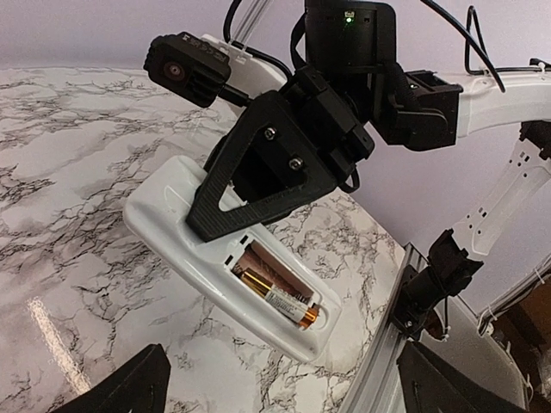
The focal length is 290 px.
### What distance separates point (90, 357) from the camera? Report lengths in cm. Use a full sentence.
From where the picture was taken, point (90, 357) is about 17.2 cm away.

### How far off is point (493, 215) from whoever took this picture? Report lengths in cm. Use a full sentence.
Measured from the camera, point (493, 215) is 33.7 cm away.

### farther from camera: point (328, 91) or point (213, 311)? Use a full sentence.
Of point (328, 91) and point (213, 311), the one with the larger depth is point (213, 311).

